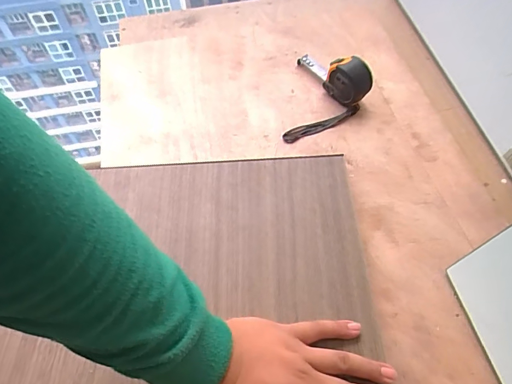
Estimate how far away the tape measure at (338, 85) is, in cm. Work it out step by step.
Opposite edges: (284, 141), (367, 64)
Actual size ≈ 15.3 cm
Size in the image = √((367 - 284)² + (141 - 64)²) = 113 px
Focal length ≈ 390 px
Depth = focal length · actual size / size in the image = 390 · 15.3 / 113 = 52.8 cm
